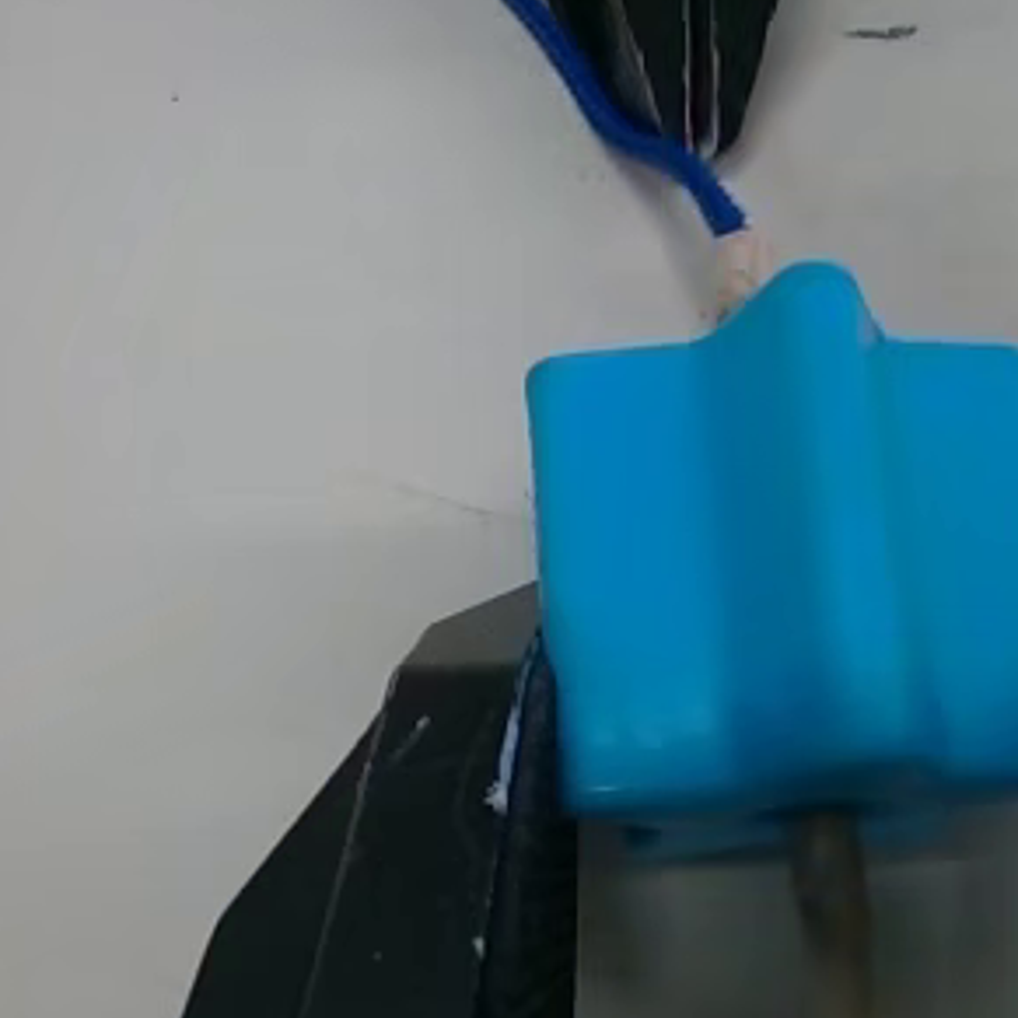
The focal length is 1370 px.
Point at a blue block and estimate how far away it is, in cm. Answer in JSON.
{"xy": [795, 540], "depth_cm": 7.5}
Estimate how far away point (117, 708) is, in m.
0.10
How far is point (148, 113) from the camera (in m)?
0.12
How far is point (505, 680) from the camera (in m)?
0.08
